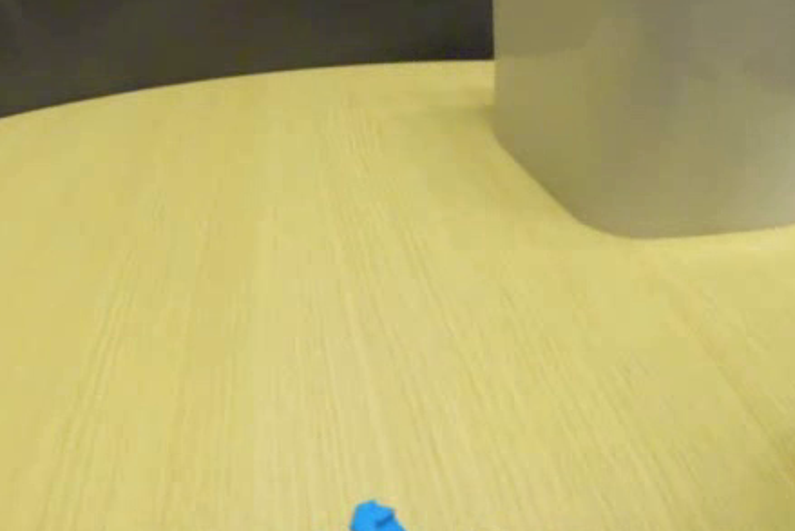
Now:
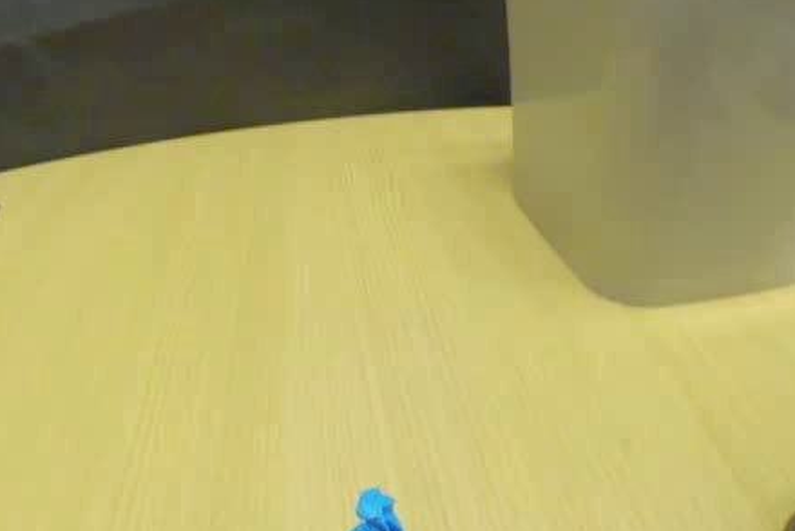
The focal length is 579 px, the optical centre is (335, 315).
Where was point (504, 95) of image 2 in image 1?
[485, 44]
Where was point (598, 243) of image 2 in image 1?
[587, 175]
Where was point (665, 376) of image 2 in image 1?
[663, 307]
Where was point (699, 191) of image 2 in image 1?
[693, 119]
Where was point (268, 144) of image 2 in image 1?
[243, 94]
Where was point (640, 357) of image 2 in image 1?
[635, 289]
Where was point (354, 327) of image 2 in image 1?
[330, 255]
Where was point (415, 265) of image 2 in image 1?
[394, 199]
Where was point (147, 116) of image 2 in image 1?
[120, 69]
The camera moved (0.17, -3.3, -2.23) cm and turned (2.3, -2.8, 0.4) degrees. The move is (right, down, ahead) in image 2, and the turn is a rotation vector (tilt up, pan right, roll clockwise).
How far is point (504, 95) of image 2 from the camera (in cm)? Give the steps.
In image 1: (485, 44)
Lens distortion: too large to triangulate
Estimated depth ≈ 71.0 cm
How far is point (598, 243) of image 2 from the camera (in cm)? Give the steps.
In image 1: (587, 175)
Lens distortion: too large to triangulate
Estimated depth ≈ 33.5 cm
